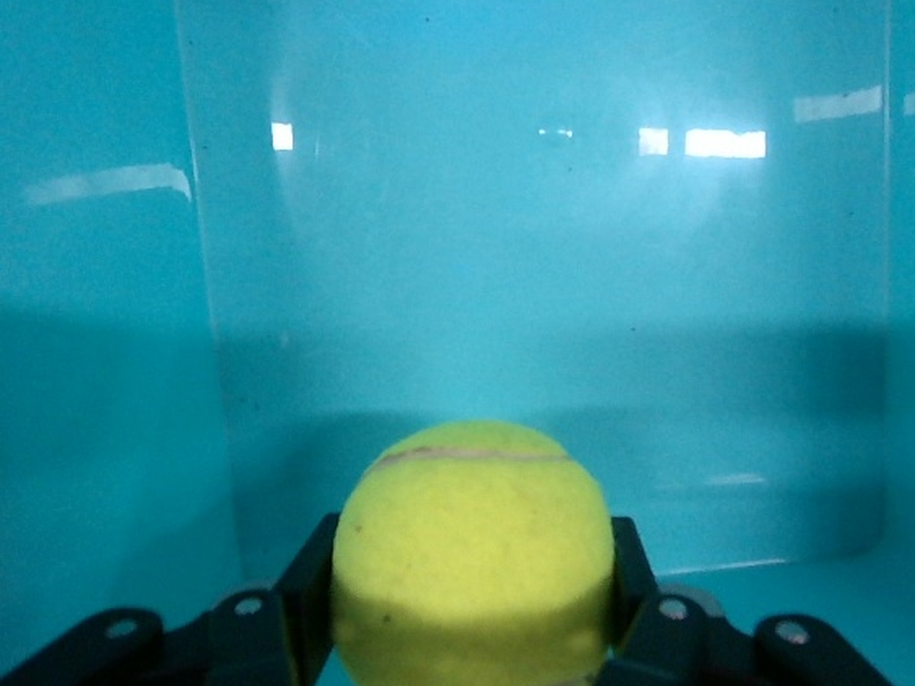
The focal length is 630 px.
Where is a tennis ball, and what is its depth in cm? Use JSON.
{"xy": [475, 547], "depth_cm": 12.6}
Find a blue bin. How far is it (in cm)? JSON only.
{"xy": [676, 200], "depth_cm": 20.4}
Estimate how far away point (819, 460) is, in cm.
21.8
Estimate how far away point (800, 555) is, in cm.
22.1
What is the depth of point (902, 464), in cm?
20.8
